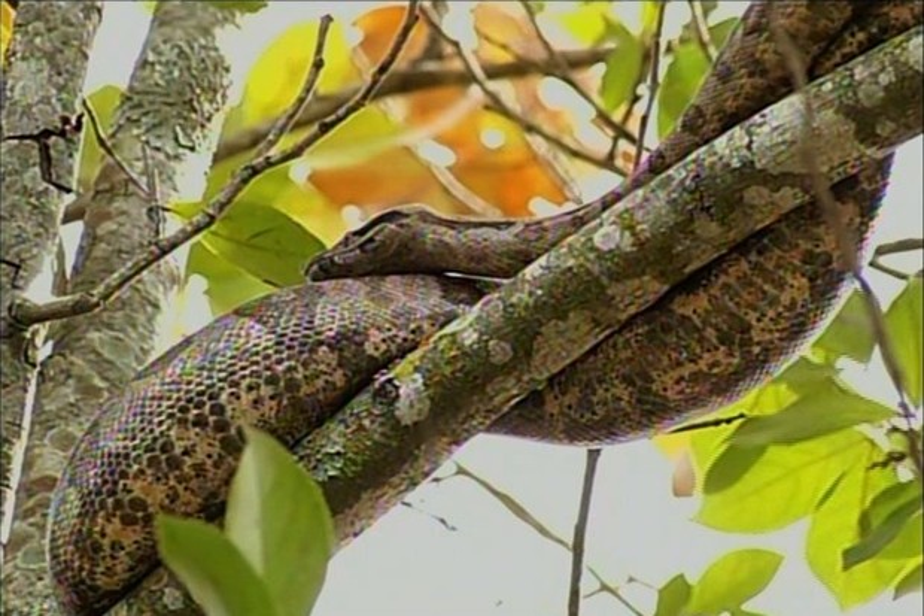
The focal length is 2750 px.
In real life, the broad green leaf at [783, 484] is about 11cm long.
Judging by eye, the broad green leaf at [783, 484] is 165cm from the camera.
